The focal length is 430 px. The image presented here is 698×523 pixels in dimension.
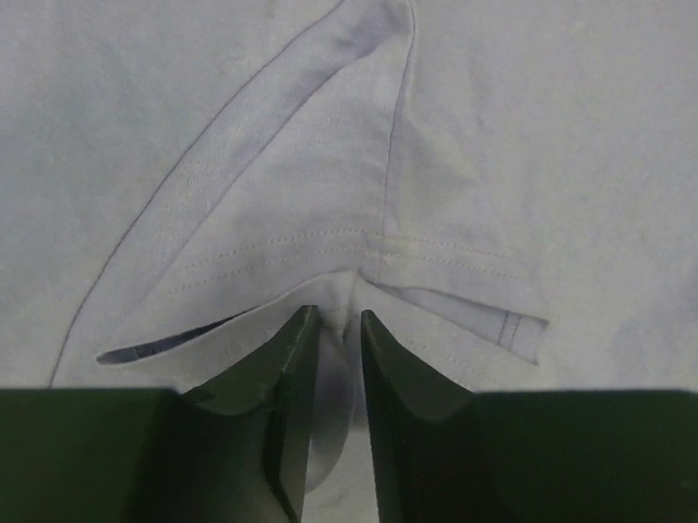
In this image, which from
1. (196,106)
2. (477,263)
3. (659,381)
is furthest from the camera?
(659,381)

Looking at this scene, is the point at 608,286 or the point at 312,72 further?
the point at 608,286

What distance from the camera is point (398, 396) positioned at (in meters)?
0.074

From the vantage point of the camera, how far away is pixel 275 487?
0.065 metres

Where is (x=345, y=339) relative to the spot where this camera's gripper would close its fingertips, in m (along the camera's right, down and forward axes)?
(0.003, 0.008, 0.004)

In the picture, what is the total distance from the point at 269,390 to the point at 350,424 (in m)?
0.093

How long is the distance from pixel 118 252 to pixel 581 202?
17.2 cm

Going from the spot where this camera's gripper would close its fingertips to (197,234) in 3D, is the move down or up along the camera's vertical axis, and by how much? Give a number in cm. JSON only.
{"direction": "up", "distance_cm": 2.8}

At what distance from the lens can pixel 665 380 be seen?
0.185 metres

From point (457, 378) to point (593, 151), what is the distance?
0.102m

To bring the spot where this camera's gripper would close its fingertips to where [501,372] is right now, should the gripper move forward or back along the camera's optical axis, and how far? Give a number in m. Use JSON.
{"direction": "forward", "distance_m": 0.027}

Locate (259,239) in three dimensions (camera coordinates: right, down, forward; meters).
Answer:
(-0.027, -0.009, 0.144)

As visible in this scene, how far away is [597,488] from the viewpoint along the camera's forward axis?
0.029 meters

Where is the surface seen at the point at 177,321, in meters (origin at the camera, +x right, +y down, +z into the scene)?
(-0.053, 0.019, 0.140)

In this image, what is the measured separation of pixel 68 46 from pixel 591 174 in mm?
187

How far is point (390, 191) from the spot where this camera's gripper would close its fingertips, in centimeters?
4.8

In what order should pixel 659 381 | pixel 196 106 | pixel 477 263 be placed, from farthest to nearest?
pixel 659 381 → pixel 477 263 → pixel 196 106

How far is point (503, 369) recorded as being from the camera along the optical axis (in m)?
0.176

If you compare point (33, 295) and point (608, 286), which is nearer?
point (33, 295)

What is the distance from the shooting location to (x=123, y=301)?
15.3 cm

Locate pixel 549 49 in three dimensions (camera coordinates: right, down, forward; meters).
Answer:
(0.074, -0.077, 0.150)

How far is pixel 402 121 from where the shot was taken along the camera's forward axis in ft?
0.482

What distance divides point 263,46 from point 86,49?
0.056 metres

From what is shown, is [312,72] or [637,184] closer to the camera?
[312,72]

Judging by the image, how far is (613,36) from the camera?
0.151 metres

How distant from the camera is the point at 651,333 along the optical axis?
0.178 m
